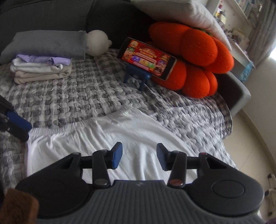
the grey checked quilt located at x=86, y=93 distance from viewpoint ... 31 cm.
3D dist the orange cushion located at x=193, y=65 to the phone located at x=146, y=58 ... 18 cm.
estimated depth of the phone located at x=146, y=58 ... 33 cm.
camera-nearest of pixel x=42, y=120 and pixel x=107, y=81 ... Pixel x=42, y=120.
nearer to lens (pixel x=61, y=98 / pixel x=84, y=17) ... Pixel x=61, y=98.
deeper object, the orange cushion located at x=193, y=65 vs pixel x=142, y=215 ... The orange cushion located at x=193, y=65.
